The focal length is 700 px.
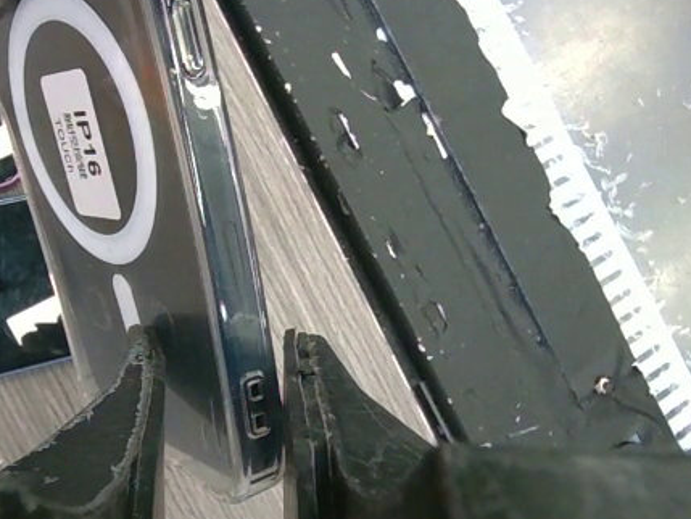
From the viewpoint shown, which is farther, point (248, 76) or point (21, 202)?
point (248, 76)

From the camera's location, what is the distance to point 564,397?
0.358 m

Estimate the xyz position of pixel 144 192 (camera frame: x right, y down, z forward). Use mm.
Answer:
(-37, -12, 124)

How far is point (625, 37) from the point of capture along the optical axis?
0.395m

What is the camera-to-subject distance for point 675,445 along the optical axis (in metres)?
0.376

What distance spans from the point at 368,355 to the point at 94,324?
18.4 cm

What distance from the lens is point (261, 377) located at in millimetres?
123

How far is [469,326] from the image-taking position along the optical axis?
346 mm

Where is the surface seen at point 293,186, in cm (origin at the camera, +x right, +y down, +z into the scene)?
(-2.5, -3.4, 32.6)

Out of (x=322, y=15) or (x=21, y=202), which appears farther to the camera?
(x=322, y=15)

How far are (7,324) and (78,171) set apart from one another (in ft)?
0.526

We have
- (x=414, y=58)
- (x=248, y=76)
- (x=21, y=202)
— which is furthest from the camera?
(x=414, y=58)

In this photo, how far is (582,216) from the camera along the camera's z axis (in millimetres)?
373

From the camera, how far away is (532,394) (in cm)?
35.3

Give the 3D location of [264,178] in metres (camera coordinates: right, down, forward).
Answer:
(-0.038, -0.038, 0.321)

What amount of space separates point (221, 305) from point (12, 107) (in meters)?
0.076

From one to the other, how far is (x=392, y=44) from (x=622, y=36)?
0.135 metres

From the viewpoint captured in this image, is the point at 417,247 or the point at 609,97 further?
the point at 609,97

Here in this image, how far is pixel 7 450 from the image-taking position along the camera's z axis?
27.0 centimetres

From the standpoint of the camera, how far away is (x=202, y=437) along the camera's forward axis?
13.2 cm

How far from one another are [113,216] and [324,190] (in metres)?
0.213

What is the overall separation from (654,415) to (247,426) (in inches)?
12.11

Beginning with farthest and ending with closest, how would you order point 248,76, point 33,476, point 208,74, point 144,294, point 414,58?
point 414,58 > point 248,76 > point 144,294 > point 208,74 > point 33,476
